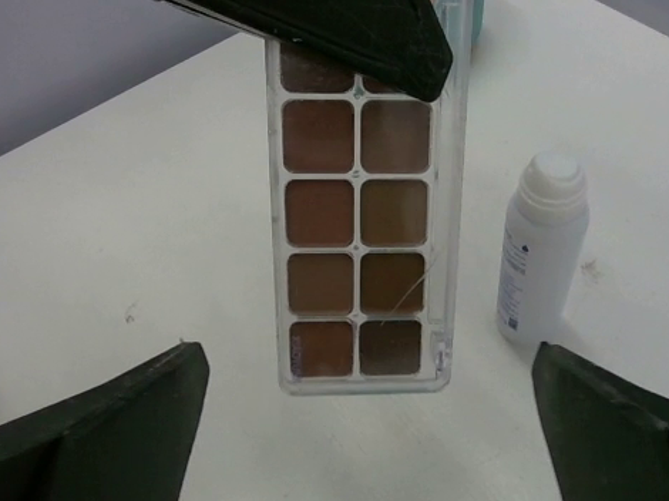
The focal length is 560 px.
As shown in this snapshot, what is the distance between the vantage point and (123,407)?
101 millimetres

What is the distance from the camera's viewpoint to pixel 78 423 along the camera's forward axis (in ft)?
0.296

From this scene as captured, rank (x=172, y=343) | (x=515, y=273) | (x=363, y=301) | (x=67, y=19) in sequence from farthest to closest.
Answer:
1. (x=67, y=19)
2. (x=172, y=343)
3. (x=515, y=273)
4. (x=363, y=301)

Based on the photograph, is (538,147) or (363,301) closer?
(363,301)

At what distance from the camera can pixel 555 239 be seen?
0.282 m

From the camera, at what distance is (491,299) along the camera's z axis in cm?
40.1

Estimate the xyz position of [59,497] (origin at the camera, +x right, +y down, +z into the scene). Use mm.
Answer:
(-40, 36, 81)

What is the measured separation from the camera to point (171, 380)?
0.125 m

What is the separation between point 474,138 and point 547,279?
22.1 cm

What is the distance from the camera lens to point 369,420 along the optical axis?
0.365 meters

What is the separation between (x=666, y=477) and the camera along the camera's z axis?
0.254 feet

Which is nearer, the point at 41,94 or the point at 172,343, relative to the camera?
the point at 172,343

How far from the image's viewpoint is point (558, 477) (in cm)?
12.4

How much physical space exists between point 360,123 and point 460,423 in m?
0.263

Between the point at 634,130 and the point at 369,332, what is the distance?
416 millimetres

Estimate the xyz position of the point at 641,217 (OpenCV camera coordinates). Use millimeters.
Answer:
(236, -26, 418)

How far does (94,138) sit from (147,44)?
14.1 centimetres

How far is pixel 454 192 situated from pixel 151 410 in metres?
0.093

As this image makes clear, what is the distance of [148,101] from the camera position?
0.618m

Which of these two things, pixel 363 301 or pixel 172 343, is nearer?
pixel 363 301

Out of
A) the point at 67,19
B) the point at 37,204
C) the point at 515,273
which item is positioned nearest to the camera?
the point at 515,273

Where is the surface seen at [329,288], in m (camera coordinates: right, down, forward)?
(-0.001, 0.011, 0.157)

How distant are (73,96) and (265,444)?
486mm
